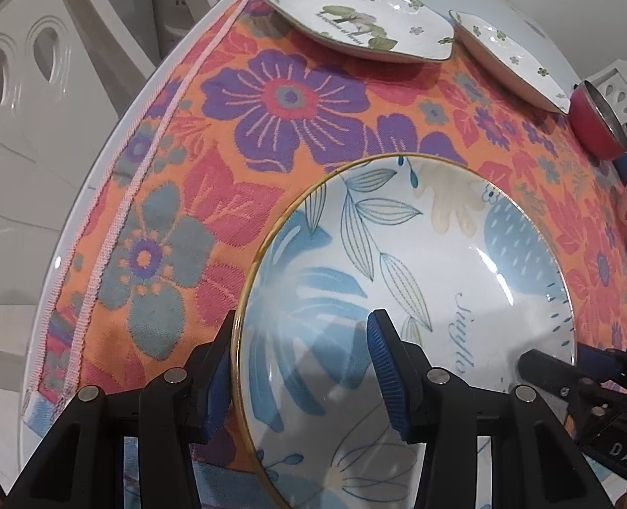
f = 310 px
Prompt: hey which is further back, pixel (284, 95) or pixel (177, 229)
Response: pixel (284, 95)

Prompt: How far does pixel (234, 4) lie from the point of view of this shot?
Response: 22.6 centimeters

Prompt: i need the depth for pixel (130, 161)
Response: 14.6 centimeters

Prompt: What distance is pixel (100, 82) from the camera at?
Response: 21.7 centimeters

Prompt: Pixel (356, 191) vs pixel (406, 139): is the first one nearer the camera? (yes/no)
Response: yes

